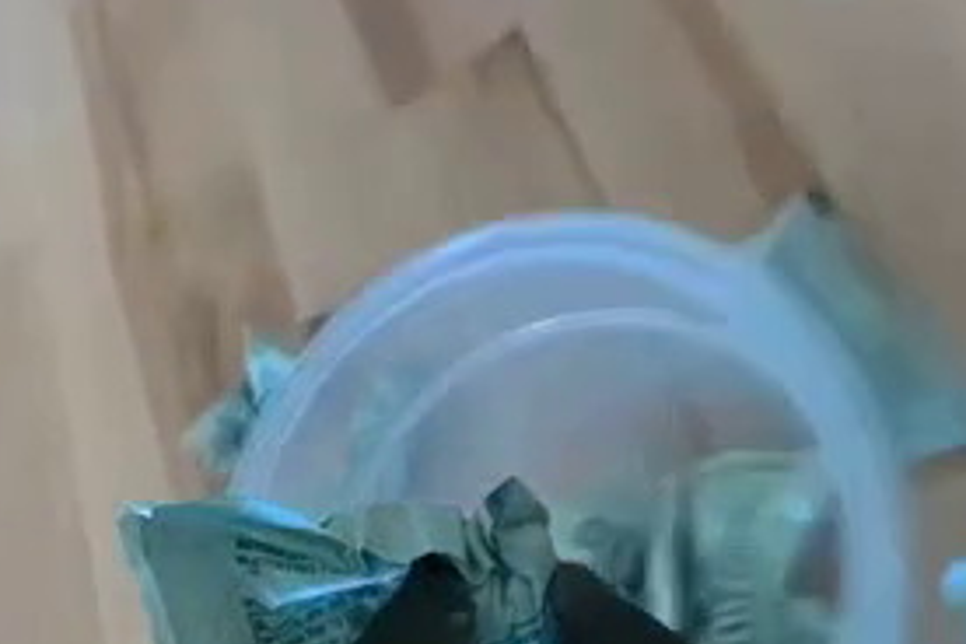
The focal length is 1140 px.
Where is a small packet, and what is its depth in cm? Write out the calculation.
Pixel: (806, 246)
Edge pixels: (781, 210), (963, 449)
Apparent size = sqrt((963 - 781)^2 + (449 - 210)^2) = 300 px
Real size ≈ 6.0 cm
Depth = focal length * real size / apparent size = 1140 * 6.0 / 300 = 22.8 cm
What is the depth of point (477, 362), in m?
0.201
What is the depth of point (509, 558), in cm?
10.7
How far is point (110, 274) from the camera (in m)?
0.355
